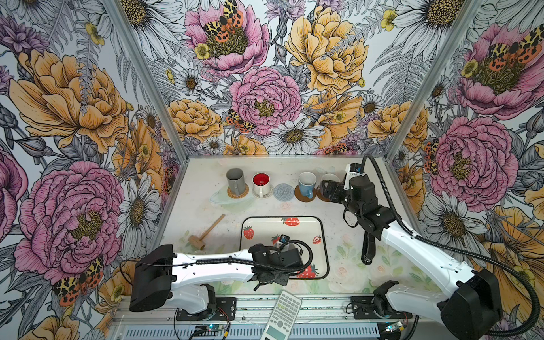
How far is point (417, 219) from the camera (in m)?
1.041
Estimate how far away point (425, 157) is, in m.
0.989
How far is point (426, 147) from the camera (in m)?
0.978
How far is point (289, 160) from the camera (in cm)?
126.3
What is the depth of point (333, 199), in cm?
72.6
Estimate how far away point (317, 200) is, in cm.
106.0
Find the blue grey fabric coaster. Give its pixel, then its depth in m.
(283, 192), 1.079 m
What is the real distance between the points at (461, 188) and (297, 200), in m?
0.646
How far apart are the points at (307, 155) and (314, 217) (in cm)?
45.2
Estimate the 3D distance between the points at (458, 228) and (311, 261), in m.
0.613
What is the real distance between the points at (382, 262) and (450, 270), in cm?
46.0
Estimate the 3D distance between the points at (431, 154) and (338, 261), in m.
0.625
